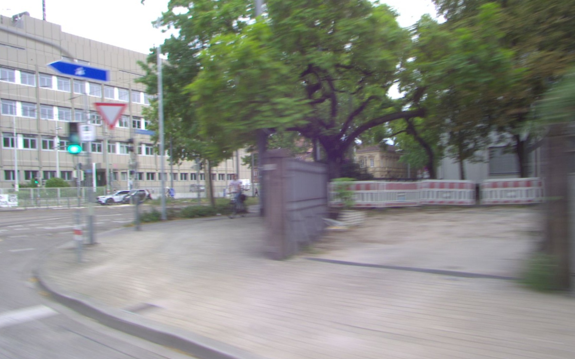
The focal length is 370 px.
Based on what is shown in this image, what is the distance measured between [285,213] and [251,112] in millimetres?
6376

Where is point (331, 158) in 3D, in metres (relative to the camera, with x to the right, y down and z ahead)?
(2.11, -0.94, 17.79)

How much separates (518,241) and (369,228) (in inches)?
141

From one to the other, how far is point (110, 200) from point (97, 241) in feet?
106

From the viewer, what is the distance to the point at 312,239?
26.6 ft

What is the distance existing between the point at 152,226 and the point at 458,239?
36.1 ft

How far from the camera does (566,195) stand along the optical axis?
14.0 ft

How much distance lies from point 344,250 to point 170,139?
4109 centimetres

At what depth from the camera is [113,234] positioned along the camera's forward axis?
40.3ft

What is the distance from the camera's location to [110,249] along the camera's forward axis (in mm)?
8913

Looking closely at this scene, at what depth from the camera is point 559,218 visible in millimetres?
4321

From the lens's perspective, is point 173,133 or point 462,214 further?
point 173,133

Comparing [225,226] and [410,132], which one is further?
[410,132]

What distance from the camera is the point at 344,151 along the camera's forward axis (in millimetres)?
17437

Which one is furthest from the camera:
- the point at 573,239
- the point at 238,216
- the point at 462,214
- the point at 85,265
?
the point at 238,216

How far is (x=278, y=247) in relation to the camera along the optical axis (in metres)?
6.71

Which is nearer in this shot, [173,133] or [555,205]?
[555,205]

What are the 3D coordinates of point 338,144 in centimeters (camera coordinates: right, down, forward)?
(236, -155, 1722)

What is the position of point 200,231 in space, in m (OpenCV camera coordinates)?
(-2.60, 1.51, 11.37)

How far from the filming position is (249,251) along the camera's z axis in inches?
309

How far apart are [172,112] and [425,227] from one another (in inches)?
670

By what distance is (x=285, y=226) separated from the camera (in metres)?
6.70

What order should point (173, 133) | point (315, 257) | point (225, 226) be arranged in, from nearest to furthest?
point (315, 257) < point (225, 226) < point (173, 133)
